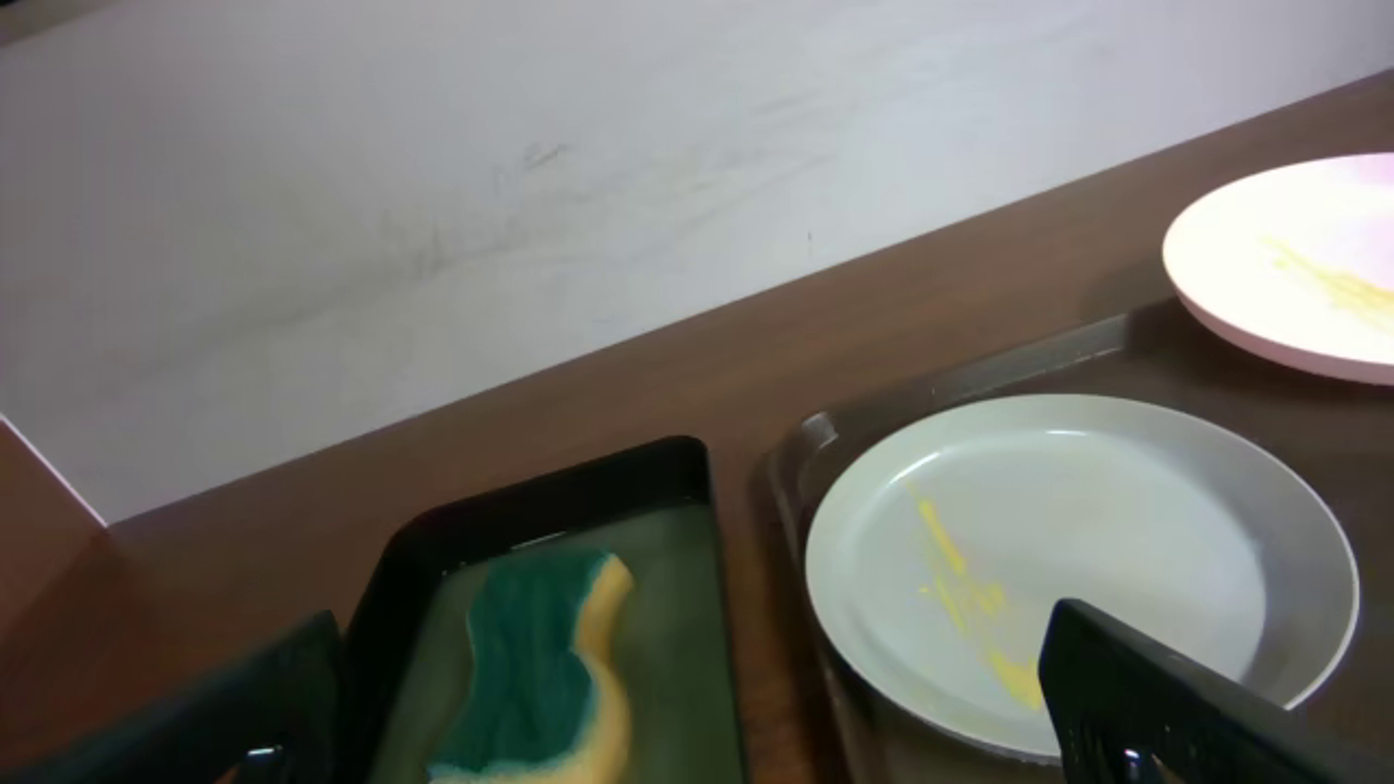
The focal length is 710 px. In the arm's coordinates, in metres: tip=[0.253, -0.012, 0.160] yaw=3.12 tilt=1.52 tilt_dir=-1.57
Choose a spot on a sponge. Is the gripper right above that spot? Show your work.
Sponge: pixel (539, 728)
Going straight down, the gripper lands: below the image
Error right in the image ~ -0.105 m
Error up in the image ~ 0.098 m
Image right, in the arm's axes = (cos(yaw), sin(yaw)) = (cos(3.12), sin(3.12)) = (-1.000, 0.022)
Image up, in the arm's axes = (-sin(yaw), cos(yaw)) = (-0.022, -1.000)
Move = error right * image right + error up * image up = -0.105 * (-1.000, 0.022) + 0.098 * (-0.022, -1.000) = (0.103, -0.100) m
Target = tip + move = (0.253, -0.012) + (0.103, -0.100) = (0.356, -0.112) m
Length of the move = sqrt(0.103**2 + (-0.100)**2) = 0.144 m
Lined up (within 0.02 m)? 0.144 >= 0.02, so no
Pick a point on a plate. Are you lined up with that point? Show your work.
Plate: pixel (1037, 499)
Going straight down, the gripper lands: below the image
Error right in the image ~ 0.107 m
Error up in the image ~ 0.187 m
Image right, in the arm's axes = (cos(yaw), sin(yaw)) = (cos(3.12), sin(3.12)) = (-1.000, 0.022)
Image up, in the arm's axes = (-sin(yaw), cos(yaw)) = (-0.022, -1.000)
Move = error right * image right + error up * image up = 0.107 * (-1.000, 0.022) + 0.187 * (-0.022, -1.000) = (-0.111, -0.185) m
Target = tip + move = (0.253, -0.012) + (-0.111, -0.185) = (0.142, -0.197) m
Length of the move = sqrt((-0.111)**2 + (-0.185)**2) = 0.216 m
Lined up (within 0.02 m)? 0.216 >= 0.02, so no
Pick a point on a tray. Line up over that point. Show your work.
Tray: pixel (1144, 358)
Going straight down, the gripper lands: below the image
Error right in the image ~ 0.199 m
Error up in the image ~ 0.274 m
Image right, in the arm's axes = (cos(yaw), sin(yaw)) = (cos(3.12), sin(3.12)) = (-1.000, 0.022)
Image up, in the arm's axes = (-sin(yaw), cos(yaw)) = (-0.022, -1.000)
Move = error right * image right + error up * image up = 0.199 * (-1.000, 0.022) + 0.274 * (-0.022, -1.000) = (-0.205, -0.270) m
Target = tip + move = (0.253, -0.012) + (-0.205, -0.270) = (0.048, -0.282) m
Length of the move = sqrt((-0.205)**2 + (-0.270)**2) = 0.339 m
Lined up to begin with (within 0.02 m)? 0.339 >= 0.02, so no
